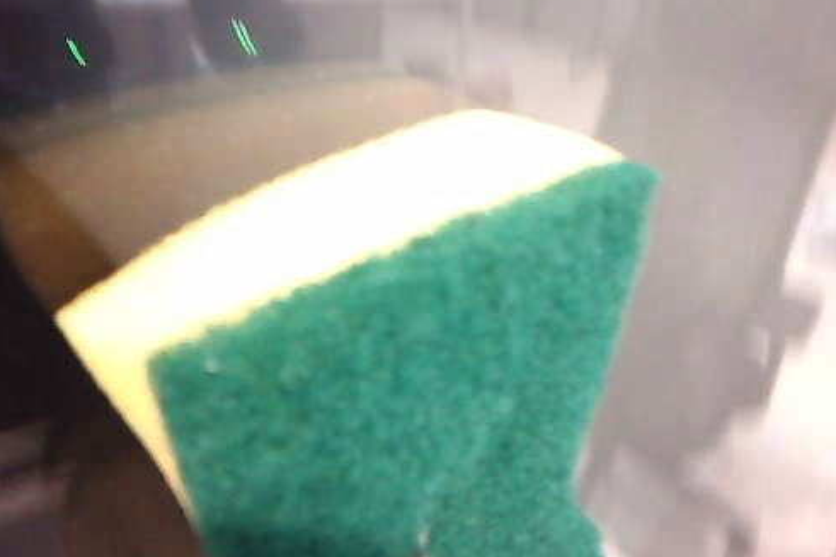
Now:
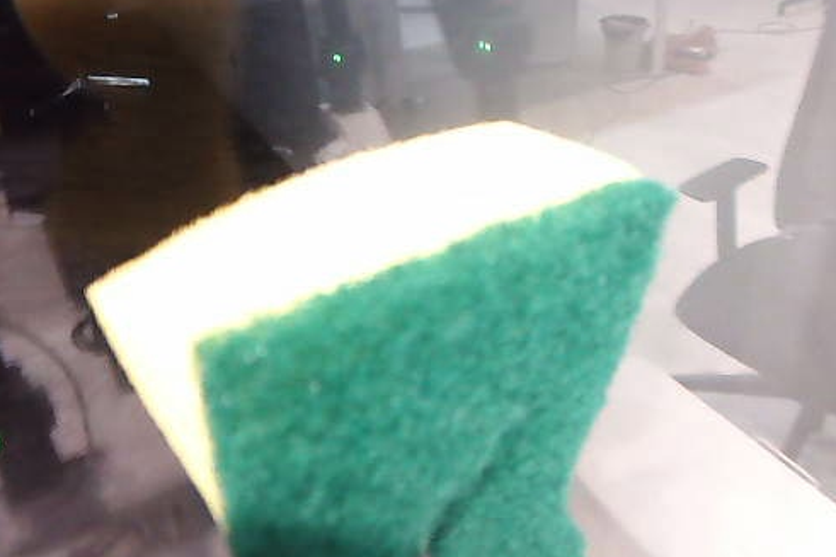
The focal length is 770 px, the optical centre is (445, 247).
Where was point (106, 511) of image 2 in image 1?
out of view
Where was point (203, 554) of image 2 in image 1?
out of view
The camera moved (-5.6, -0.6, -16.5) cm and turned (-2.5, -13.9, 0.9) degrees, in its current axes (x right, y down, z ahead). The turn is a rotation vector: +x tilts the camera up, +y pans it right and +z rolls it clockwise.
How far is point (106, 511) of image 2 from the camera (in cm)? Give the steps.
Match in image 1: out of view, so can't triangulate
Depth by eye ≈ 84.8 cm
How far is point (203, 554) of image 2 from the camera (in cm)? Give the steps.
Match in image 1: out of view, so can't triangulate
Depth by eye ≈ 79.3 cm
